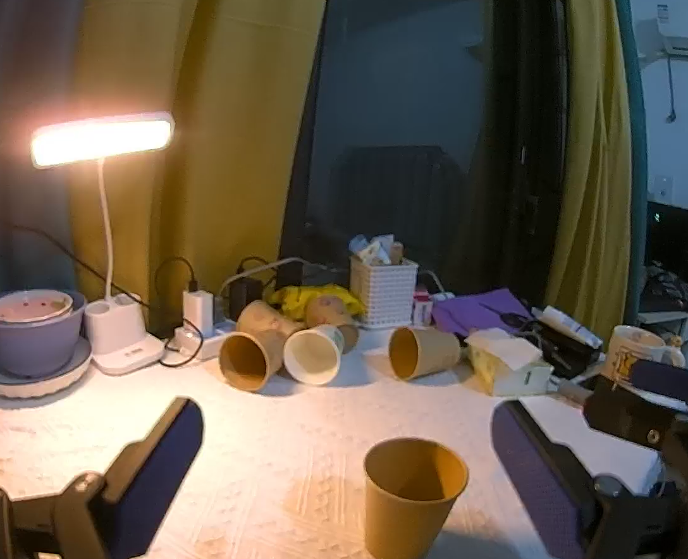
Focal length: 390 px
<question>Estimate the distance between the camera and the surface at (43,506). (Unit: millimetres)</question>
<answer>58 mm.</answer>
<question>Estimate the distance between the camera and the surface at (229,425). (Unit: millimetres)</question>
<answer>373 mm.</answer>
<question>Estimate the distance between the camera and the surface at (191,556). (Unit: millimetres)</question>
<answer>205 mm.</answer>
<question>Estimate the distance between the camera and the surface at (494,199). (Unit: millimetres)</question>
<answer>1225 mm.</answer>
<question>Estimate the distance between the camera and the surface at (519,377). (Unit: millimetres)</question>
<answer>462 mm.</answer>
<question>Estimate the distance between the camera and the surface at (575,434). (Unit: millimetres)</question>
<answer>377 mm.</answer>
